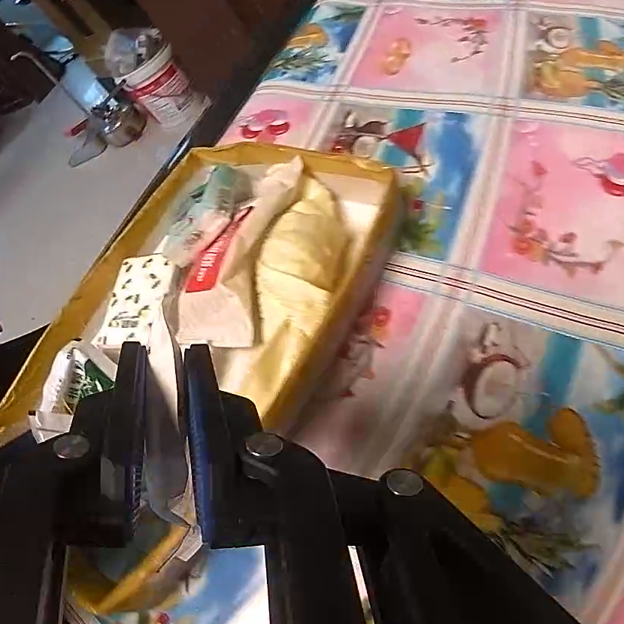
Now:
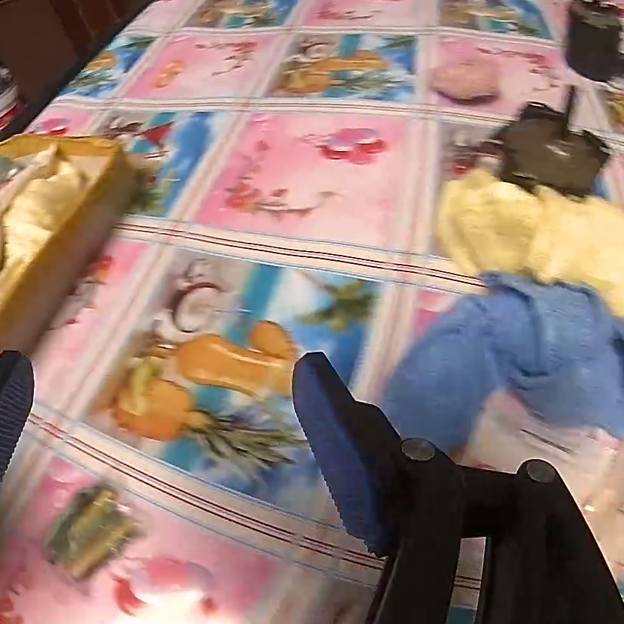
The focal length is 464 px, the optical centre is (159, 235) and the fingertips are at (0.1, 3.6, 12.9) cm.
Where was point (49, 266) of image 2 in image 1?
[331, 335]
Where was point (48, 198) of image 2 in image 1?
[311, 239]
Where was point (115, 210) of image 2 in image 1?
[388, 248]
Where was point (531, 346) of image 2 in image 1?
out of view
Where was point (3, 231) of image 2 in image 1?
[252, 278]
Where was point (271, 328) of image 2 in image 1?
[570, 417]
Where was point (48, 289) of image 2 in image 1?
[324, 358]
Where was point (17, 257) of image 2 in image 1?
[282, 319]
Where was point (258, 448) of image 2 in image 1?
[546, 554]
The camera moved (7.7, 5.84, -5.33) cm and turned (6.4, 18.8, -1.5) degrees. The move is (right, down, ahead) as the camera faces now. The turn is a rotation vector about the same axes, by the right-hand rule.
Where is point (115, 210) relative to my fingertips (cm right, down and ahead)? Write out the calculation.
In image 1: (388, 248)
Lens distortion: too large to triangulate
Depth ≈ 32.8 cm
Right of the camera = (x - centre x) × depth / focal length = (115 - 159) × 32.8 / 464 = -3.1 cm
Down from the camera = (y - centre y) × depth / focal length = (210 - 235) × 32.8 / 464 = -1.8 cm
From the fingertips = (right, down, depth) - fingertips = (-3.1, -1.8, 32.8) - (0.1, 3.6, 12.9) = (-3.2, -5.4, 19.9) cm
Between the fingers? no
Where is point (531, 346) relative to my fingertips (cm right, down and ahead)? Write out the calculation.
In image 1: out of view, so can't triangulate
Depth ≈ 13.8 cm
Right of the camera ≈ 15.0 cm
Down from the camera ≈ 4.5 cm
From the fingertips = (right, down, depth) - fingertips = (15.0, 4.5, 13.8) - (0.1, 3.6, 12.9) = (14.9, 0.9, 0.9) cm
Between the fingers? no
